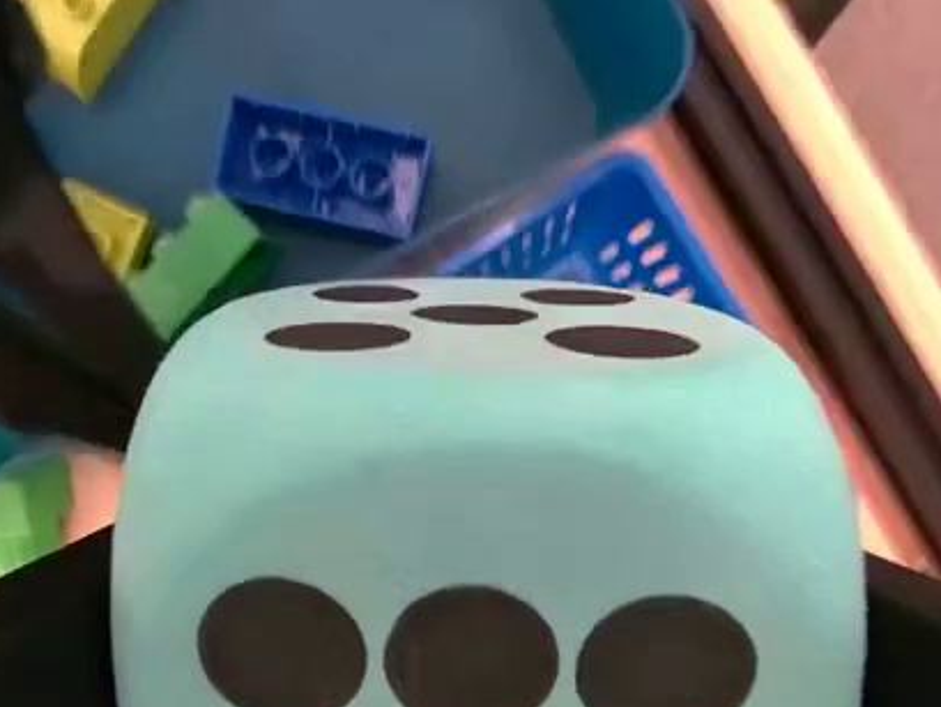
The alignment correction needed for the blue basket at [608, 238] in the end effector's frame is 5 centimetres to the right and 2 centimetres up.
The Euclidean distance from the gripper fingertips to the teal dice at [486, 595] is 4 centimetres.
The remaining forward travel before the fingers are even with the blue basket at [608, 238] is 13 centimetres.
